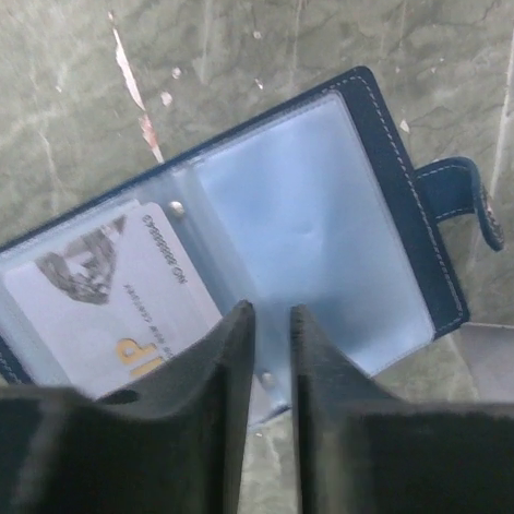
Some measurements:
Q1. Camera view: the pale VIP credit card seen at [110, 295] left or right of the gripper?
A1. left

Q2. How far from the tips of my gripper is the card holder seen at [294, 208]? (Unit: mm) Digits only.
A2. 33

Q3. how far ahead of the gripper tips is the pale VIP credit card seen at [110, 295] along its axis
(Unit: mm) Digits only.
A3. 5

